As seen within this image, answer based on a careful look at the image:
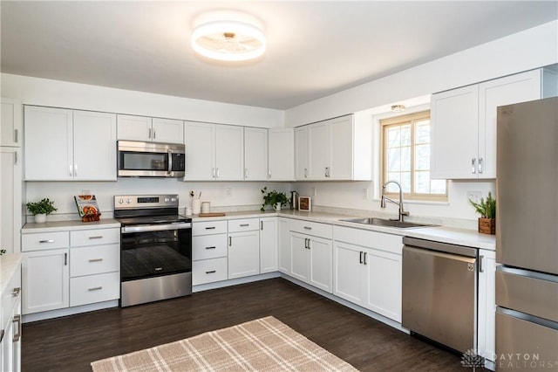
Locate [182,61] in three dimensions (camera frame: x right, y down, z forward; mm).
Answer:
(-852, -1098, 2979)

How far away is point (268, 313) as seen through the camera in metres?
3.41

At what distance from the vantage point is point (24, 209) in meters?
3.53

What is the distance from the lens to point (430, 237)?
8.69ft

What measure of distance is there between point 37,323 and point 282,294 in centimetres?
245

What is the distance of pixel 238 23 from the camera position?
2123 millimetres

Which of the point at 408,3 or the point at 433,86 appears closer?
the point at 408,3

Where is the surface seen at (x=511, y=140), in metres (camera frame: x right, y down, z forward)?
(1.48, -0.29, 2.15)

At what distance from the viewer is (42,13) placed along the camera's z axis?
215 centimetres

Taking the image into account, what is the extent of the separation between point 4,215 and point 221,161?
2.33 meters

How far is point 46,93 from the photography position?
349 cm

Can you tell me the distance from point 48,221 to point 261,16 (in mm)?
3162

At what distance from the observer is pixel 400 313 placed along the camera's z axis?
290cm

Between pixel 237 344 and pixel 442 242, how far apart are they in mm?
1800

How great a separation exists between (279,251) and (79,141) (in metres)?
2.74

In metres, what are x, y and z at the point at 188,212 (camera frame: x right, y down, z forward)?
(-1.20, 0.35, 4.48)

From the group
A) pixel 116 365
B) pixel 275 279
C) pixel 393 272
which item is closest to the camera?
pixel 116 365

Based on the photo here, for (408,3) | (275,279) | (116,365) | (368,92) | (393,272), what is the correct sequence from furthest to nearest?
(275,279)
(368,92)
(393,272)
(116,365)
(408,3)

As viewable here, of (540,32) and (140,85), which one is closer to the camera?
(540,32)

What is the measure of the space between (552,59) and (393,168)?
185cm

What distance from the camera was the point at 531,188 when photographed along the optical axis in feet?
6.70

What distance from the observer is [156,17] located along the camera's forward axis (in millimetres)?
2189

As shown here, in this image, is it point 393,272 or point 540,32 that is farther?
point 393,272
